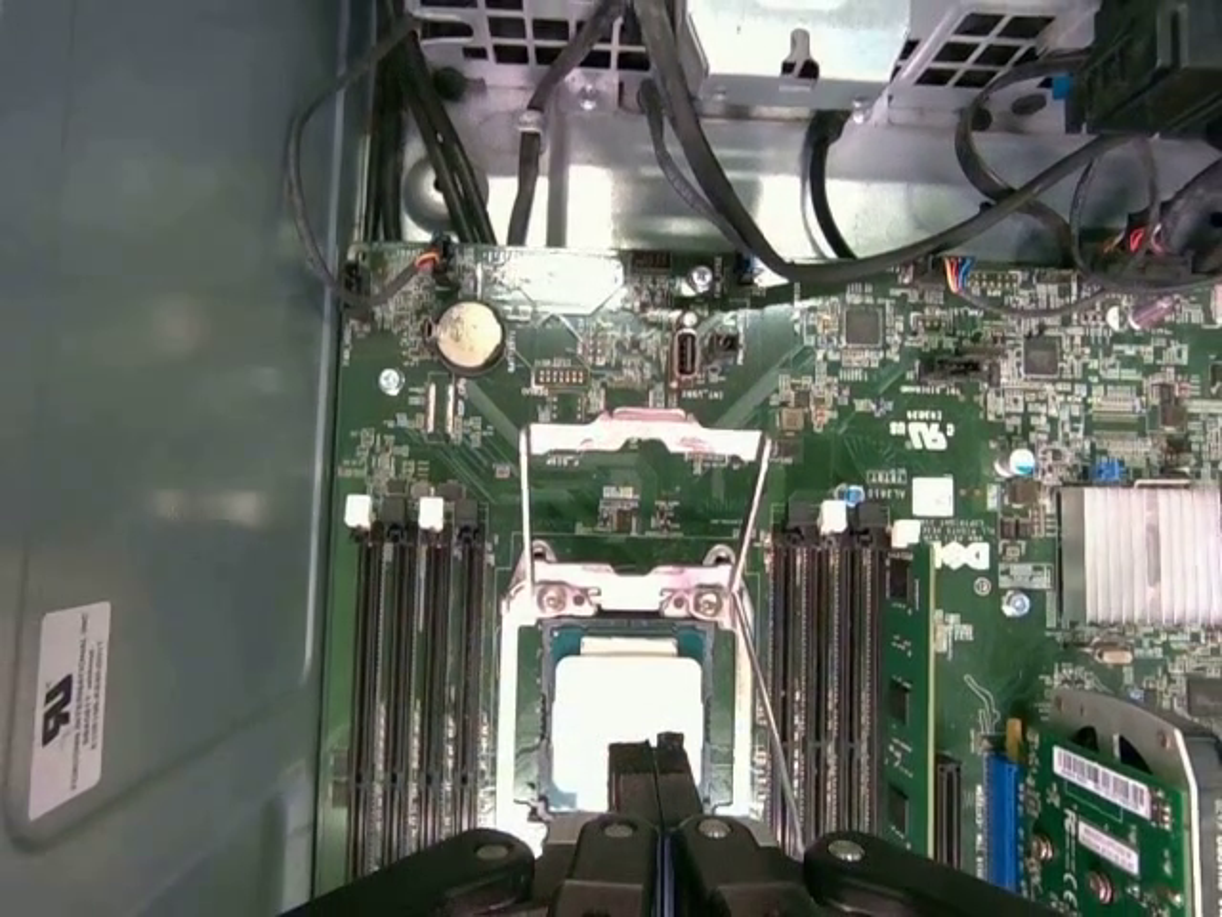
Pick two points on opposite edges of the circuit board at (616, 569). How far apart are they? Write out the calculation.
Actual size ≈ 22.4 cm
Opposite edges: (331, 569), (1056, 569)
Apparent size = 1056 - 331 = 725 px
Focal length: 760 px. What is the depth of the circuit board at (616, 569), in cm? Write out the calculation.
Distance = focal length * actual size / apparent size = 760 * 22.4 / 725 = 23.5 cm
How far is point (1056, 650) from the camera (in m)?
0.234
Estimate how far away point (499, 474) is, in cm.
23.1
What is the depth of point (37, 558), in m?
0.108
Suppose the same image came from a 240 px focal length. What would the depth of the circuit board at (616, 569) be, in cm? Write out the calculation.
Distance = focal length * actual size / apparent size = 240 * 22.4 / 725 = 7.4 cm
